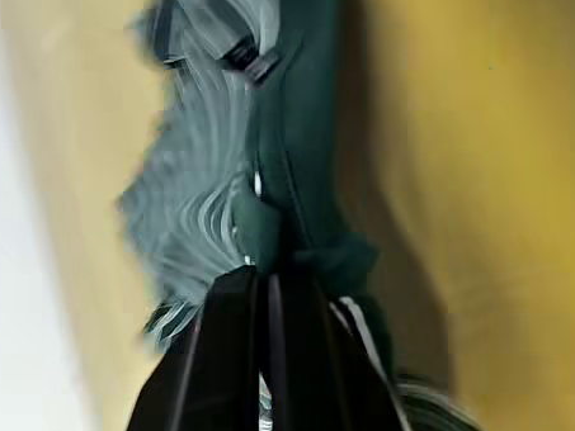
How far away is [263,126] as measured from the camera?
10.4 cm

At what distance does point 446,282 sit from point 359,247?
0.063 metres

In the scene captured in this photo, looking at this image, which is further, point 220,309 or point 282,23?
point 282,23

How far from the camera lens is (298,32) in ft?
0.377

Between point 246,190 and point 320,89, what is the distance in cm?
3.9

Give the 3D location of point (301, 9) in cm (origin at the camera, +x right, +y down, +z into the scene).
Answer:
(0.4, -6.0, 11.6)

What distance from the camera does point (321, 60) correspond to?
0.117m

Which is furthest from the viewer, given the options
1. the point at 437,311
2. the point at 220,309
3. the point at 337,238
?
the point at 437,311

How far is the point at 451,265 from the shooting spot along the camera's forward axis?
6.34 inches

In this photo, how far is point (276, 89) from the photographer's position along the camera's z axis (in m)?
0.108

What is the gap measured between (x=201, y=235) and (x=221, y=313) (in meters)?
0.077

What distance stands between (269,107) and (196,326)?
0.063 m

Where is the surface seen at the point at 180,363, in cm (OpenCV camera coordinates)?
(-1.8, 2.5, 6.1)

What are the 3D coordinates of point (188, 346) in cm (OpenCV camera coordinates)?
(-1.7, 2.2, 6.3)

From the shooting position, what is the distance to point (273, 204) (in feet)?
0.316

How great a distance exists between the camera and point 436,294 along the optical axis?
0.511 feet

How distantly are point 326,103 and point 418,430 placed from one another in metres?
0.111

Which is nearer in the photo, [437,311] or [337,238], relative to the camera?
[337,238]

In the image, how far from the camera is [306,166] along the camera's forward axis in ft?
0.342

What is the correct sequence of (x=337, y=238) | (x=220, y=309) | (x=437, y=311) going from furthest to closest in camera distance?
(x=437, y=311)
(x=337, y=238)
(x=220, y=309)

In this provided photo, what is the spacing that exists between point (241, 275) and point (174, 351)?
0.022 meters

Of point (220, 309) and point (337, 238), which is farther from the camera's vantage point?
point (337, 238)

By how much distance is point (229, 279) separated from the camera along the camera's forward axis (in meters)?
0.080
